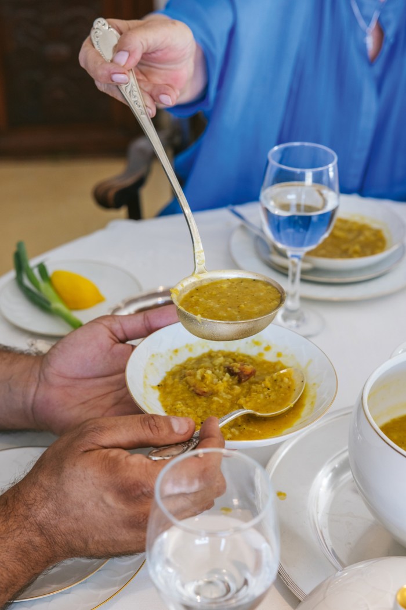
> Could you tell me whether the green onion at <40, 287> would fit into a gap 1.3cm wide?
No
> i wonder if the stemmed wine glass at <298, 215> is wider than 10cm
No
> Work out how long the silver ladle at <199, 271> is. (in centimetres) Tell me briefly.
around 31cm
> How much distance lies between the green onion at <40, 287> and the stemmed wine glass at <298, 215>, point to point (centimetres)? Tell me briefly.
27cm
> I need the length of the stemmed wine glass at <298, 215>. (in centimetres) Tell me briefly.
Looks like 18cm.
